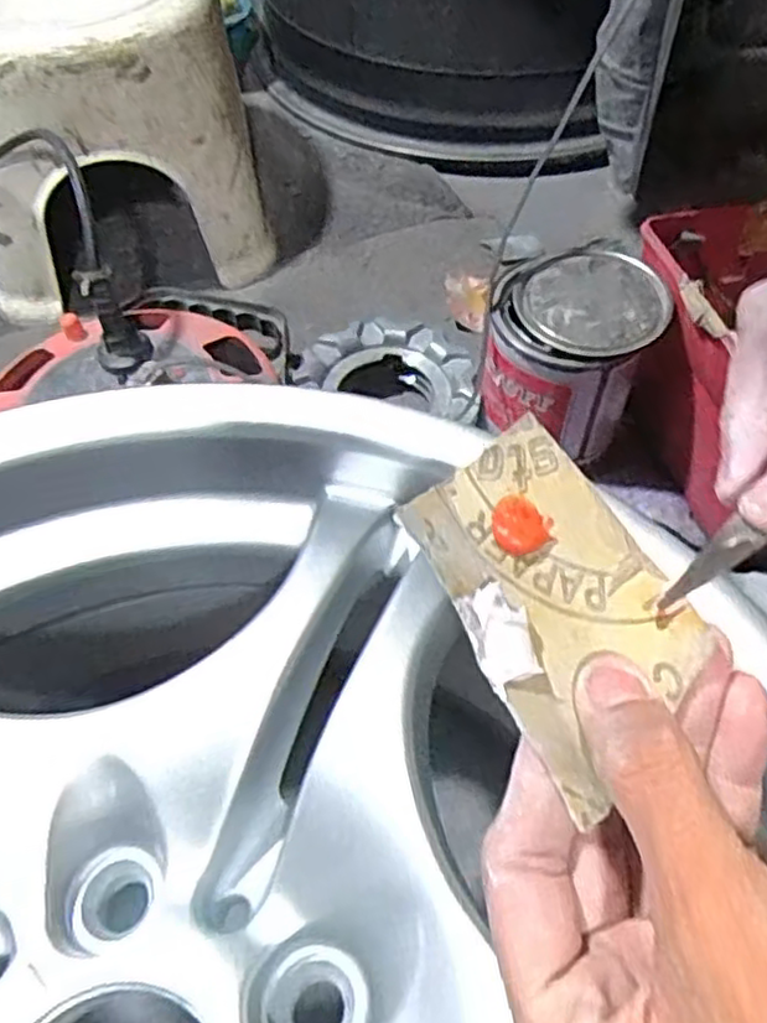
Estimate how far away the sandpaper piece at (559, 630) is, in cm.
20.5
